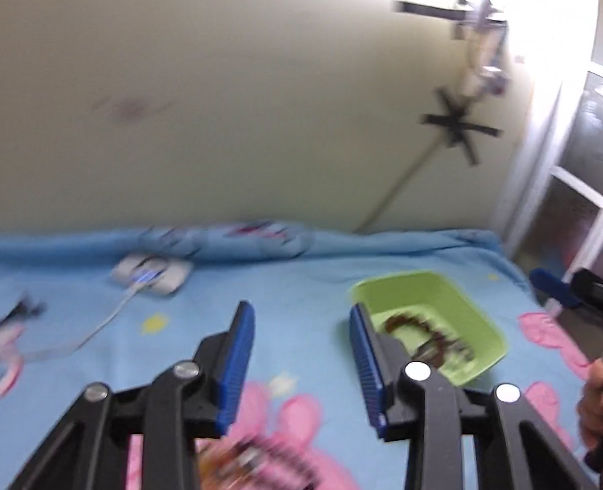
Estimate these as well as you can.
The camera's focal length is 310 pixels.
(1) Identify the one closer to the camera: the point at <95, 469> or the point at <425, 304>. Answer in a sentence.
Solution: Looking at the point at <95, 469> and the point at <425, 304>, what sits nearer the lens is the point at <95, 469>.
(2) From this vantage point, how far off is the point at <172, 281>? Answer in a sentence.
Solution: Relative to the camera, the point at <172, 281> sits at a depth of 36.6 cm.
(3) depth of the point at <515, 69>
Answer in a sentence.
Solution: The estimated depth of the point at <515, 69> from the camera is 44.0 cm.
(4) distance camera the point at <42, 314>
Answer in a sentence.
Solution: From where the picture was taken, the point at <42, 314> is about 27.0 cm away.
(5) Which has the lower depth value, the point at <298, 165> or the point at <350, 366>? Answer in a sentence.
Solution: Between the point at <298, 165> and the point at <350, 366>, the one that comes first in depth is the point at <350, 366>.
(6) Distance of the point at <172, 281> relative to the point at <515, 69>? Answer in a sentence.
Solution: The distance of the point at <515, 69> from the point at <172, 281> is about 72.2 cm.
